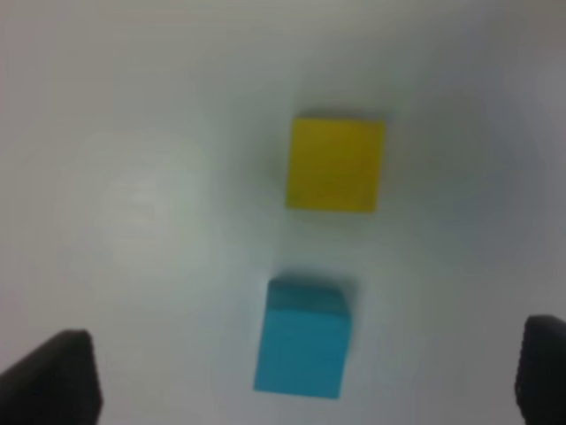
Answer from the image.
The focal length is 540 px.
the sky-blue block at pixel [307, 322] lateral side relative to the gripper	right
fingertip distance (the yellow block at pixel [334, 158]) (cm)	12.4
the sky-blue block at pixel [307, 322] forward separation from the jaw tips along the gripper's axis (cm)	10.5
